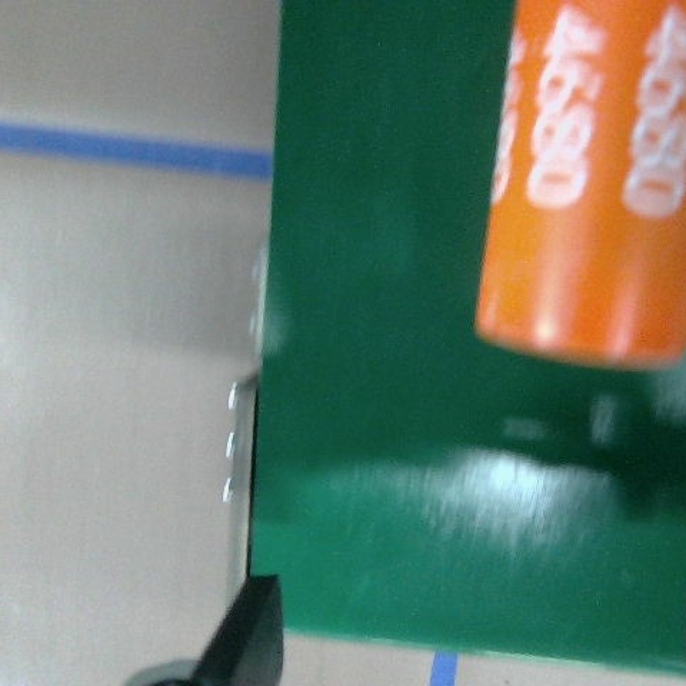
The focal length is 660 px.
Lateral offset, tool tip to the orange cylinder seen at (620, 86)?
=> 2.2cm right
